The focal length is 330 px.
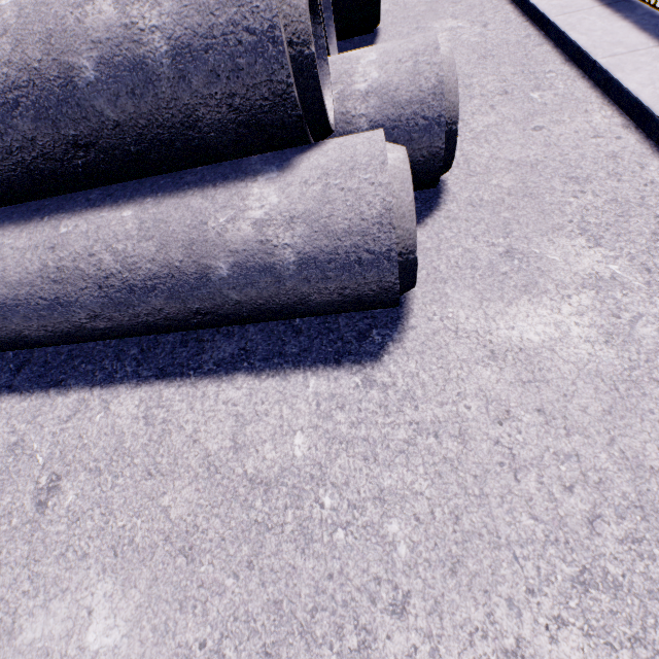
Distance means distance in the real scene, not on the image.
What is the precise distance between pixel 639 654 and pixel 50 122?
3471mm

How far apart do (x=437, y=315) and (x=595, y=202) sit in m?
1.53

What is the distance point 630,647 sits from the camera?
1236 millimetres

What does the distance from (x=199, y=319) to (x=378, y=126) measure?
1.81 metres

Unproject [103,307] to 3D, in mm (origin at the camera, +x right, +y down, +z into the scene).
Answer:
(-1388, -136, 2023)

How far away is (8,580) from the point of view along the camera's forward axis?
1815mm

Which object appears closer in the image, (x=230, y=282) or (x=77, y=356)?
(x=230, y=282)

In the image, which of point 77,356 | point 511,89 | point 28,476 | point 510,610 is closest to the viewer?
point 510,610

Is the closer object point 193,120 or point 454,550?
point 454,550

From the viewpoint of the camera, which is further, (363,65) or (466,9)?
(466,9)

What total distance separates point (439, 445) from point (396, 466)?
0.25 metres

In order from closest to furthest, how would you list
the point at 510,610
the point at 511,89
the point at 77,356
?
the point at 510,610 → the point at 77,356 → the point at 511,89

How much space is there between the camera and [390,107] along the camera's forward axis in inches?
88.8

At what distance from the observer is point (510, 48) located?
3.97 meters

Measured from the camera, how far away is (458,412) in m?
1.82

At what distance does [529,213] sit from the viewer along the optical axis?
249cm

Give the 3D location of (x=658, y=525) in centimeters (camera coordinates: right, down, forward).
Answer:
(140, 84, 140)

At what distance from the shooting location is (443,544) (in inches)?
59.7

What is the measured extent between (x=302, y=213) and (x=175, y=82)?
2.72 feet

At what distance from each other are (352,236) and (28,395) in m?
2.74

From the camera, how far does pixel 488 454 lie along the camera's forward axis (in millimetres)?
1677

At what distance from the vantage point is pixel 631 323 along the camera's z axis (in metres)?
1.89

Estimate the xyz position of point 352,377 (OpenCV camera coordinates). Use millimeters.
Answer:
(145, 299, 2059)
